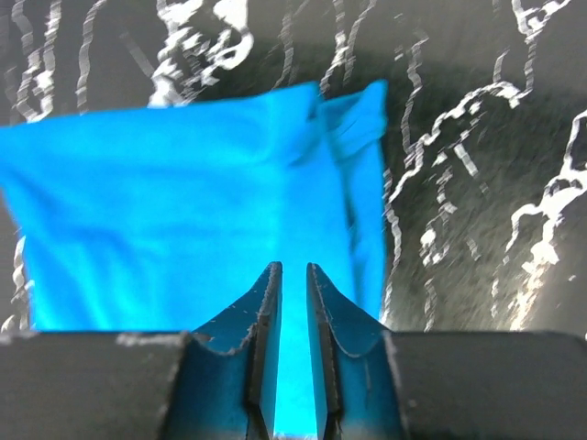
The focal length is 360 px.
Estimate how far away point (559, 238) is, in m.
0.179
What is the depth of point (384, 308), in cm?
20.3
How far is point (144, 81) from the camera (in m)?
0.215
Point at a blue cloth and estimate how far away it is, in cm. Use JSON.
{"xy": [153, 213], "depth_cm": 19.6}
